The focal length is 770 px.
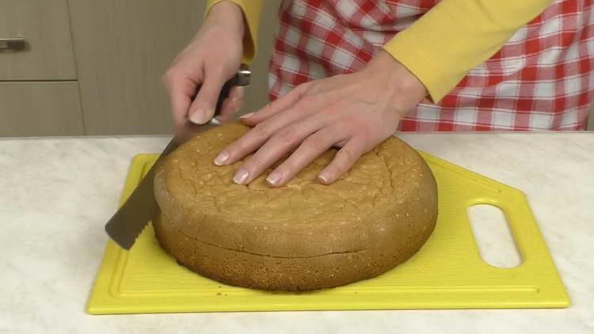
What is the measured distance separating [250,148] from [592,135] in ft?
1.62

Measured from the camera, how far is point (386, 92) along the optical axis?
2.90ft

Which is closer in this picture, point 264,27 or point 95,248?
point 95,248

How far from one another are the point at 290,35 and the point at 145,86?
2.69ft

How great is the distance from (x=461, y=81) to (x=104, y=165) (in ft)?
1.70

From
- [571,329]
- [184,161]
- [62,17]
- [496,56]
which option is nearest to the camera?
[571,329]

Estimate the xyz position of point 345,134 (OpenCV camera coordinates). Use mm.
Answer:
(54, -35, 845)

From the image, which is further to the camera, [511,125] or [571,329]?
[511,125]

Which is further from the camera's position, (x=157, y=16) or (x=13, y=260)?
(x=157, y=16)

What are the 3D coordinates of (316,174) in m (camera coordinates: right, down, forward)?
(0.02, 0.01, 0.82)

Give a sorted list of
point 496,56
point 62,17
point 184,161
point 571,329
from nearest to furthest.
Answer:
point 571,329
point 184,161
point 496,56
point 62,17

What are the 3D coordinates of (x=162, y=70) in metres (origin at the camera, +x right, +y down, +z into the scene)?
(-0.33, -0.24, 1.90)

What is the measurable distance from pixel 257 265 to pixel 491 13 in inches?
16.5

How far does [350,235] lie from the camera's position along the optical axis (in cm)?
72

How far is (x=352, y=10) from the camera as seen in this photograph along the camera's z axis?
3.66 ft

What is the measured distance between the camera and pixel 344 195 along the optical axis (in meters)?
0.76

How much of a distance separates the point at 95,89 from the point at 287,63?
86 cm

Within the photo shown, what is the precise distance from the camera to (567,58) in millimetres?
1129

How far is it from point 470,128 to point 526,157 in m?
0.16

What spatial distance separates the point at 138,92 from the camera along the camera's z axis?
194 centimetres

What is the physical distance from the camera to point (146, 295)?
73cm

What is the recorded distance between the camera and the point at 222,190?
0.78 metres

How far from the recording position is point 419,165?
32.7 inches
